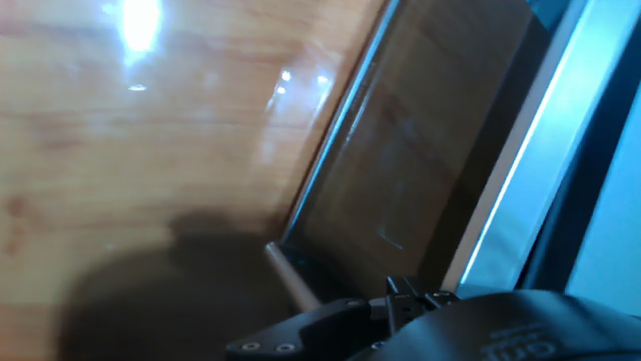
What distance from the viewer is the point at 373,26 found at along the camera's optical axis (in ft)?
1.469

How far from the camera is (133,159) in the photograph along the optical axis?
1.287 feet

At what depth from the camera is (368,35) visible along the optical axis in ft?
1.468

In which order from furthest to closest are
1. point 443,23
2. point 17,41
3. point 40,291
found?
point 443,23, point 40,291, point 17,41

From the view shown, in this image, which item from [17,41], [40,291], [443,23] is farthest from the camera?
[443,23]

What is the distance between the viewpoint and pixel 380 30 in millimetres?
451

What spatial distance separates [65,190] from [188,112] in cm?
11.9

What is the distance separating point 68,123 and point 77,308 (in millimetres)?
158

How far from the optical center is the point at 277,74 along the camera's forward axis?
16.66 inches

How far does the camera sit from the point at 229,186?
42.4cm

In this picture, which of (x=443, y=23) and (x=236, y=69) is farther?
(x=443, y=23)

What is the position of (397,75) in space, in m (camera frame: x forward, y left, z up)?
(0.464, -0.072, 0.109)

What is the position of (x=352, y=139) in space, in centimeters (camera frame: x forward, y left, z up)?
(45.8, -2.6, 4.3)

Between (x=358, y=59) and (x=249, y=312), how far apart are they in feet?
0.892

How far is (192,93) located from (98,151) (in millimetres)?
92

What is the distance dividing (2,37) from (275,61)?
0.215 meters

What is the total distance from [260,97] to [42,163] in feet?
0.618

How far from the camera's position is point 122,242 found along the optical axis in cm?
39.9

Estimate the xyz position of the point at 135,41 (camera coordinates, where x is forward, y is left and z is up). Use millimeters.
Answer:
(379, 159, 117)

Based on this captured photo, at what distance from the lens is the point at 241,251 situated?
0.437 m

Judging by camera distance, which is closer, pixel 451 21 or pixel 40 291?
pixel 40 291

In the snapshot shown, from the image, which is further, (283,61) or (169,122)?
(283,61)

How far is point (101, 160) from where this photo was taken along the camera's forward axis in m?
0.384
